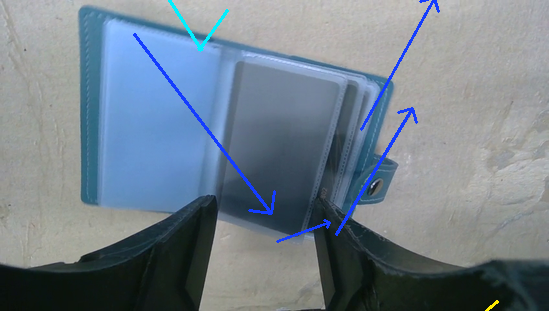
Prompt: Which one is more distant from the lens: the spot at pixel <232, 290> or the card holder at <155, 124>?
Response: spot at pixel <232, 290>

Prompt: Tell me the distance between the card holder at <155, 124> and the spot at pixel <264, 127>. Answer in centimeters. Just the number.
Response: 6.2

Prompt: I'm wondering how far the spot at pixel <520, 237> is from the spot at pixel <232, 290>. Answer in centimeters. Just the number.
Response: 19.7

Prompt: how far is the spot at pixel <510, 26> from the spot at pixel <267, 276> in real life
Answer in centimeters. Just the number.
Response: 20.5

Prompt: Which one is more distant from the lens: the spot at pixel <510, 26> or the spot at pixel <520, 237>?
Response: spot at pixel <520, 237>

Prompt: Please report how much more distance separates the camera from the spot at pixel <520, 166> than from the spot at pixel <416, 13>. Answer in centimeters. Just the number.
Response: 2.3

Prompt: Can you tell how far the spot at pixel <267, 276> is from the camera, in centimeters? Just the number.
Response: 19.3

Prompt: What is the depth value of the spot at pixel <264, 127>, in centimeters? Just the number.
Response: 15.0

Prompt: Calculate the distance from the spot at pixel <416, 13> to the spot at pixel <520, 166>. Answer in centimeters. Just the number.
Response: 11.2

